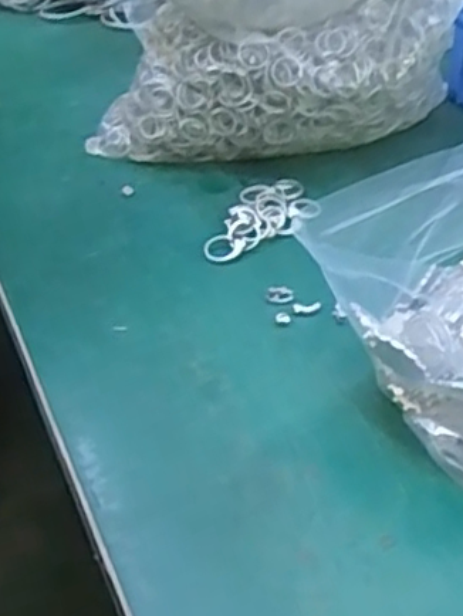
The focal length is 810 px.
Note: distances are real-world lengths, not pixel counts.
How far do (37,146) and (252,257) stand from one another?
21.5 cm

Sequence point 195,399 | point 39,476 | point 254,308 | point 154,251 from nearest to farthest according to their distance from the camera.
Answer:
point 195,399 < point 254,308 < point 154,251 < point 39,476

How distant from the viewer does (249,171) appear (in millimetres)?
601

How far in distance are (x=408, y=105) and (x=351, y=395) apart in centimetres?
26.0

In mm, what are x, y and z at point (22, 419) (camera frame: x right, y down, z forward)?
(-294, 154, 1206)

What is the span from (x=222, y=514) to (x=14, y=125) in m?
0.405

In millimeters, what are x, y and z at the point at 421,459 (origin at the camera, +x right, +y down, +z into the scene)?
(92, 72, 395)

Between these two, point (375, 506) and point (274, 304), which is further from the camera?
point (274, 304)

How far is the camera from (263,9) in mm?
514

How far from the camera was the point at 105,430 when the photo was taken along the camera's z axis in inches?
15.78

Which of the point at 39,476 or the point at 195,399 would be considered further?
the point at 39,476

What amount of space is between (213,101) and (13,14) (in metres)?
0.408

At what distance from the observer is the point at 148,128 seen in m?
0.591

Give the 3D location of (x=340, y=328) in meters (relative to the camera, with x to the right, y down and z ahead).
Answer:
(0.063, 0.012, 0.464)

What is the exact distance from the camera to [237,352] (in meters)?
0.452

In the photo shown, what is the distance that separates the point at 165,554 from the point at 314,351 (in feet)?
0.472

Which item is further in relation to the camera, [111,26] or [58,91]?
[111,26]

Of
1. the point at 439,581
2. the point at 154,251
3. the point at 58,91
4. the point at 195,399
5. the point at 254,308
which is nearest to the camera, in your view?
the point at 439,581

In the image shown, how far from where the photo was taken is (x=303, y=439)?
15.85 inches

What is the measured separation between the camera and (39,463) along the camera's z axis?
125.5cm

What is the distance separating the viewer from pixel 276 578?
0.344m

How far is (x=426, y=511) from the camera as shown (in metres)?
0.370

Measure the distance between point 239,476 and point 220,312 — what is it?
12.0 centimetres
